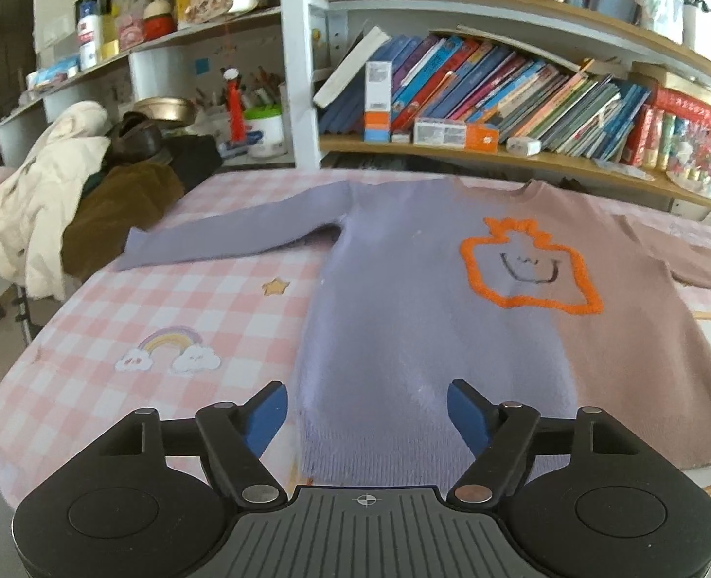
Which one is deeper in the image, the spot at pixel (317, 466) or the spot at pixel (216, 367)?
(A) the spot at pixel (216, 367) (B) the spot at pixel (317, 466)
A
how far is it the spot at pixel (639, 406) to the spot at pixel (418, 88)
(A) 3162 mm (B) 1806 mm (C) 1031 mm (D) 589 mm
D
How far does the camera sit from the spot at pixel (418, 88)?
(A) 860 mm (B) 1943 mm (C) 572 mm (D) 1293 mm
C
Could you estimate how far the spot at pixel (104, 354) is from the camera?
(A) 87 mm (B) 270 mm (C) 49 mm (D) 153 mm
B
